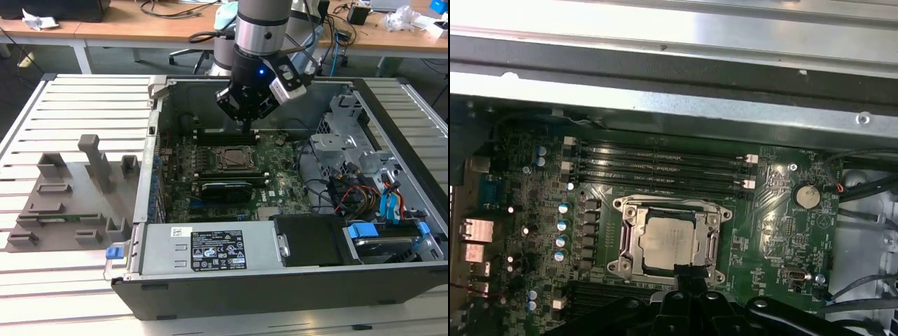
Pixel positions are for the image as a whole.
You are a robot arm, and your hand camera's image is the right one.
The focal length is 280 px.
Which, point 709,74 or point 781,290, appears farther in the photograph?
point 781,290

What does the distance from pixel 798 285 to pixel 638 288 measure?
14.1 cm

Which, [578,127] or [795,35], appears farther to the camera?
[795,35]

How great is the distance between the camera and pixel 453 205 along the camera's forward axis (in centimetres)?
20.8

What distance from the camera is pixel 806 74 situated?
8.9 centimetres

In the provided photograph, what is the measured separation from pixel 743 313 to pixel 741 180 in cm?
13.9

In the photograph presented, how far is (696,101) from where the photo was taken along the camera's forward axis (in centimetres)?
9.0

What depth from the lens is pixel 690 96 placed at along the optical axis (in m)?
0.090

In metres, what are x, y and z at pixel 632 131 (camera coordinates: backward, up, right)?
(-0.242, 0.035, -0.036)

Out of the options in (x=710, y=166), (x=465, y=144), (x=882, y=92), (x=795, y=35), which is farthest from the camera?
(x=795, y=35)

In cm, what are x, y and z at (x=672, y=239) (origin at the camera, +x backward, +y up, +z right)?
(-23.6, -5.7, -0.1)

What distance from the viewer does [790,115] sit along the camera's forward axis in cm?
9.0

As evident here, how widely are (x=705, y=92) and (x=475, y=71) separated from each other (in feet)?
0.251

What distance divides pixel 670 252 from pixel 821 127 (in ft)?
0.576

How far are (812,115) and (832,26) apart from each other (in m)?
0.233

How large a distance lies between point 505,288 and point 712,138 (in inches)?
8.72

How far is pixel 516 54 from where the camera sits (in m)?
0.090

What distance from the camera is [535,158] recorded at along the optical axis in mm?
243

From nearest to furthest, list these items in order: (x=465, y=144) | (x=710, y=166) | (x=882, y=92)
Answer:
(x=882, y=92) → (x=465, y=144) → (x=710, y=166)

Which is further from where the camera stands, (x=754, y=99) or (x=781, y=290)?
(x=781, y=290)

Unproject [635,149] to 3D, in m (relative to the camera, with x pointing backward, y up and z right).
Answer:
(-0.241, 0.019, -0.034)

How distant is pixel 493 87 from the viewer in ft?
0.299

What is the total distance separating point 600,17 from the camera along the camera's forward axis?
0.263 metres
